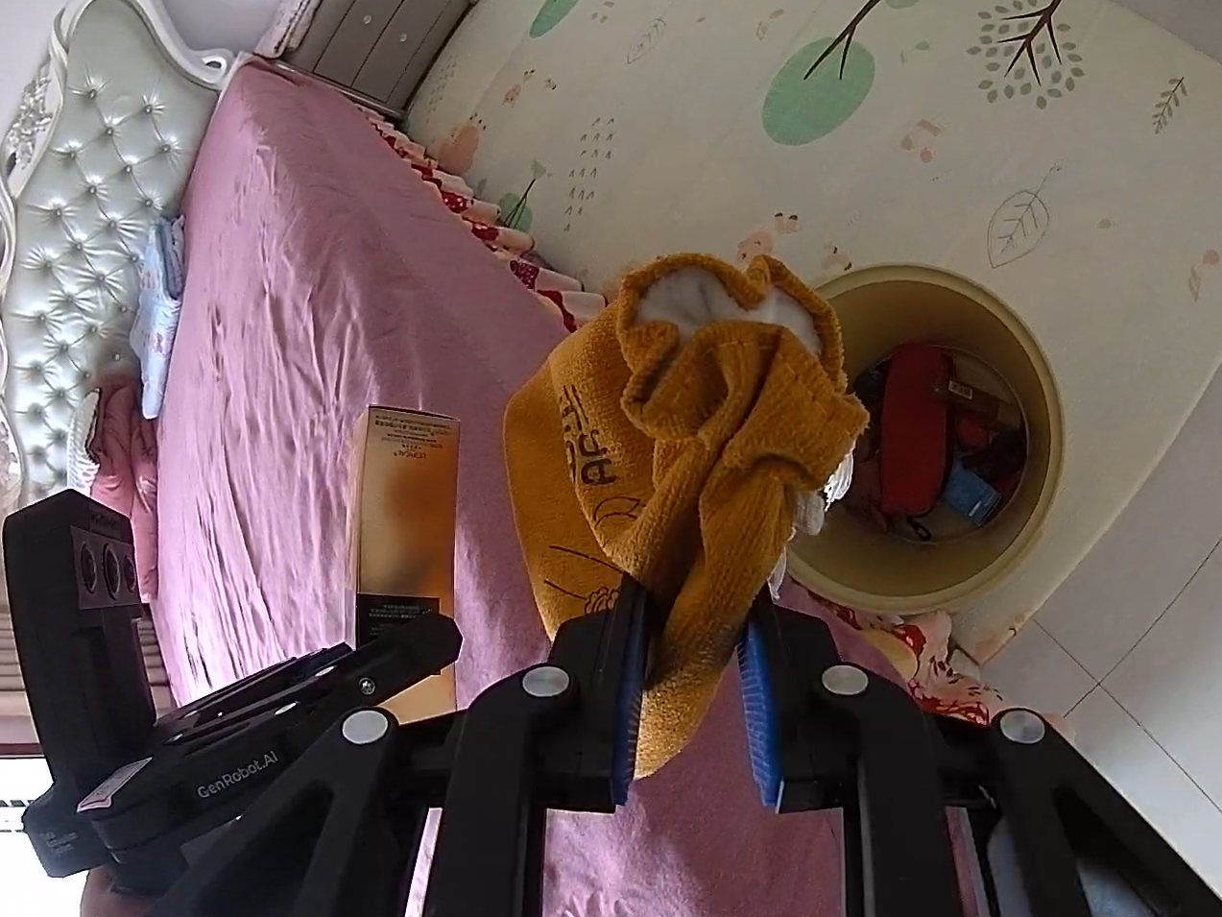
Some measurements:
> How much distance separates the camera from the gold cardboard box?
17.9 centimetres or so.
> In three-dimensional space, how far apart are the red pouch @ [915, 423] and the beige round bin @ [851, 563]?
They're about 18.8 centimetres apart.
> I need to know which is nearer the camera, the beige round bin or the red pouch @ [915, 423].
The beige round bin is the nearer one.
